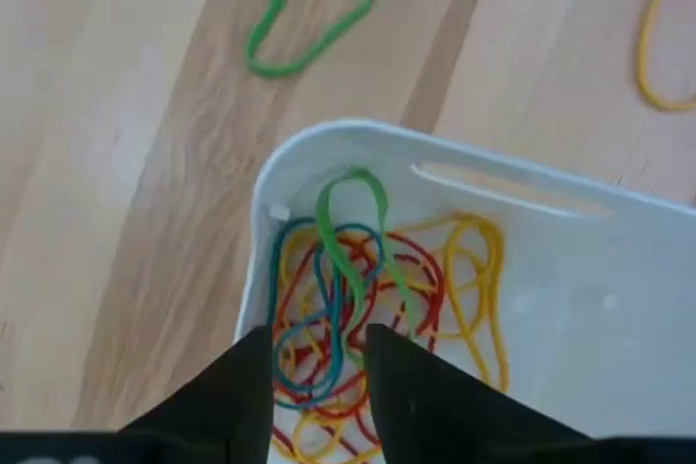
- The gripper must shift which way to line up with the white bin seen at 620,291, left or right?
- Right, no doubt.
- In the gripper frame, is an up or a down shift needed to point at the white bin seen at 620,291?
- It's down.
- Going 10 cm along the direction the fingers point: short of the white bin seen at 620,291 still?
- no
